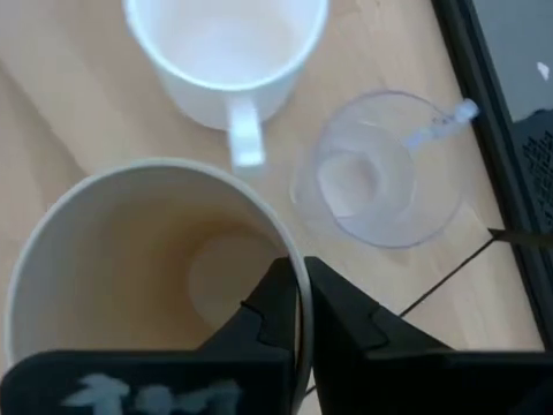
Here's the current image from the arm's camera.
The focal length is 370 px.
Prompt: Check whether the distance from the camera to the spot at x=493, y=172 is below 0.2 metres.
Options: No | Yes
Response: No

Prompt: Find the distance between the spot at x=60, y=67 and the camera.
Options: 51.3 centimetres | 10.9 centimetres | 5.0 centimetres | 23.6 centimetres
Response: 23.6 centimetres

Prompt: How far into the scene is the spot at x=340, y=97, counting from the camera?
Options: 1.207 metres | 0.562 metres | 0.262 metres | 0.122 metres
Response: 0.262 metres

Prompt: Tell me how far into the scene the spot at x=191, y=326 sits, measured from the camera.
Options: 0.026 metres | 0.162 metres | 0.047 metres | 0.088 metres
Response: 0.162 metres

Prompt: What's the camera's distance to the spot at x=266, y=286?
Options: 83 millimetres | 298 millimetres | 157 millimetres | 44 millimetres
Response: 83 millimetres

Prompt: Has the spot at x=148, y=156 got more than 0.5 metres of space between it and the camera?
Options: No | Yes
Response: No

